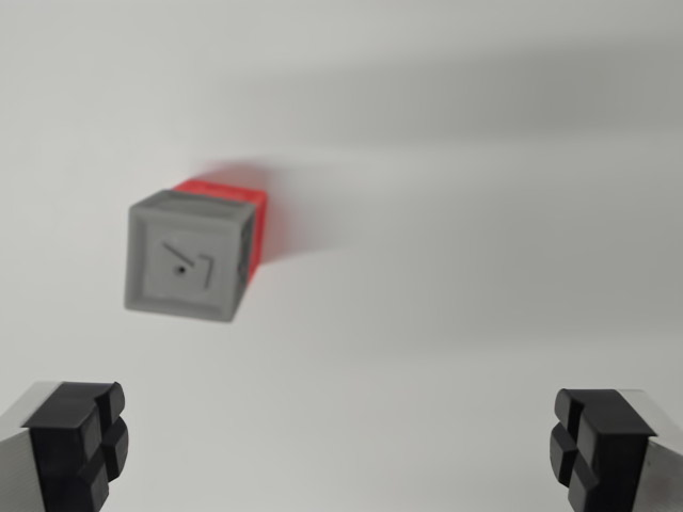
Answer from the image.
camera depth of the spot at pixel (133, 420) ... 41.4 cm
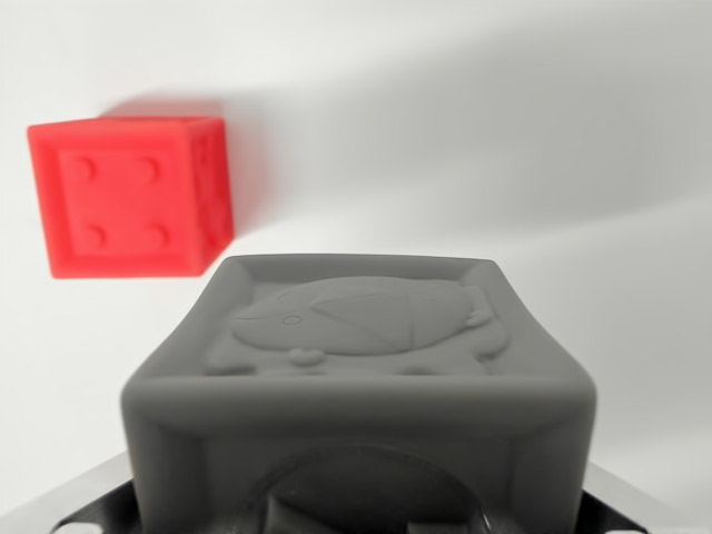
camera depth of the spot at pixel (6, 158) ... 24.4 cm
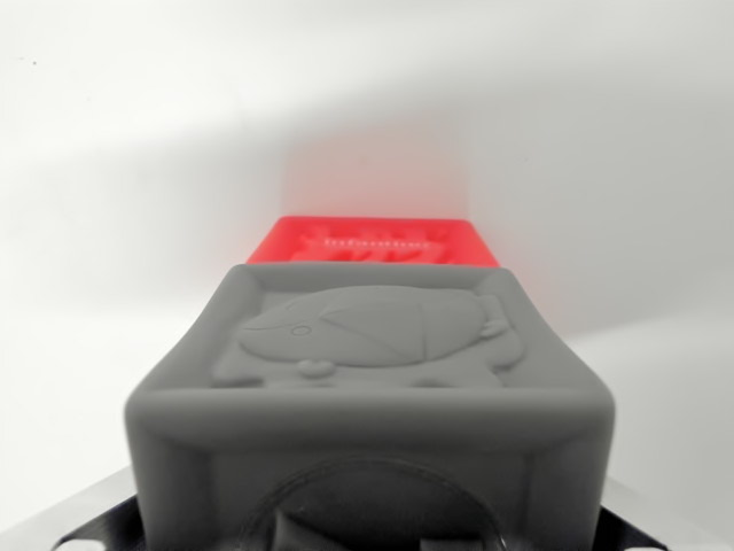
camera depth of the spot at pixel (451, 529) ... 7.5 cm
